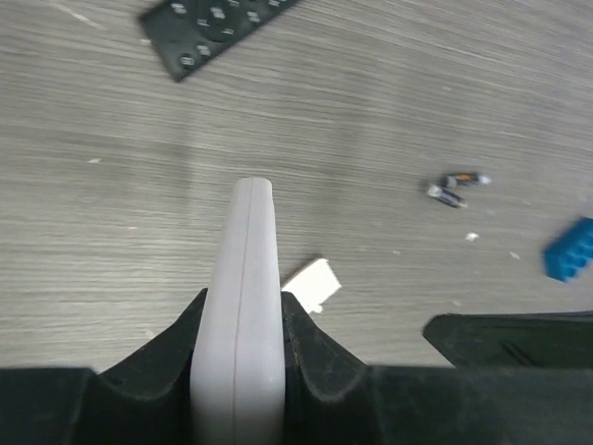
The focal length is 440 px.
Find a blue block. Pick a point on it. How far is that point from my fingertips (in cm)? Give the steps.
Where the fingertips would meet: at (242, 300), depth ≈ 14.9 cm
Blue block: at (577, 248), depth ≈ 42.0 cm
Ahead = object depth - fingertip depth = 42.0 - 14.9 = 27.1 cm
Right of the fingertips ≈ 31.8 cm
Down from the fingertips ≈ -1.5 cm
Straight-line distance = √(ahead² + right² + down²) = √(27.1² + 31.8² + (-1.5)²) = 41.8 cm
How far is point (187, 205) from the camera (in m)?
0.282
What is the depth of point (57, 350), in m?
0.274
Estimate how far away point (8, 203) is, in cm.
24.2
